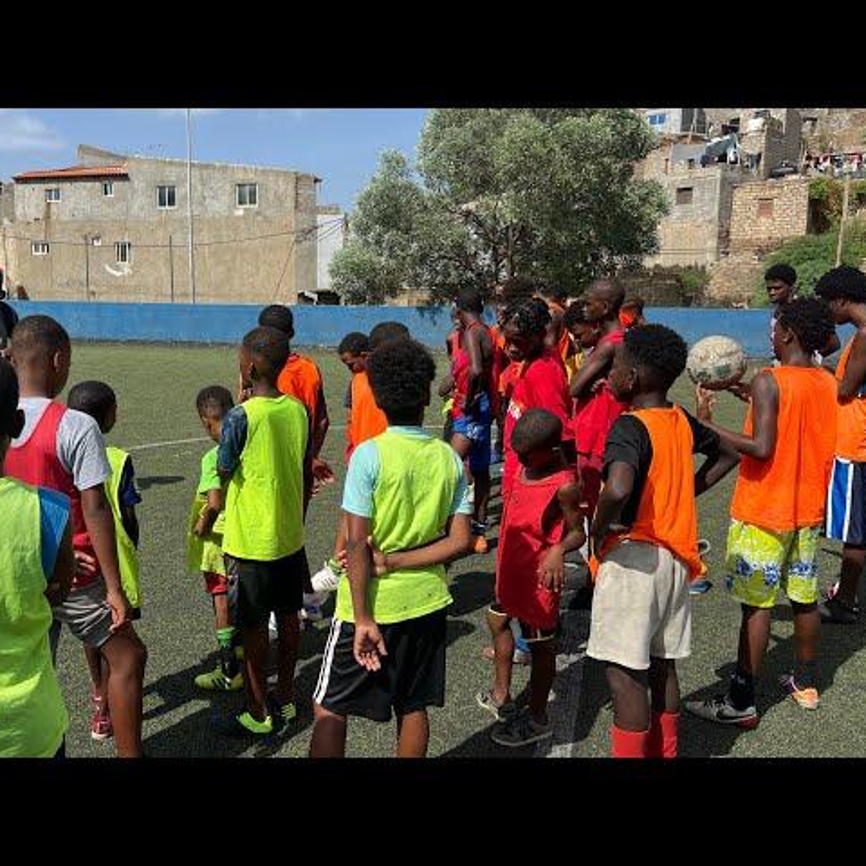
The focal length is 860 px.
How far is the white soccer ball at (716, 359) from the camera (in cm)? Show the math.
Edges: (687, 362), (746, 362)
True span ≈ 26.9 cm
Span in pixels = 746 − 687 = 59 px
Depth = focal length × true span ÷ span in pixels = 860 × 26.9 ÷ 59 = 392.1 cm
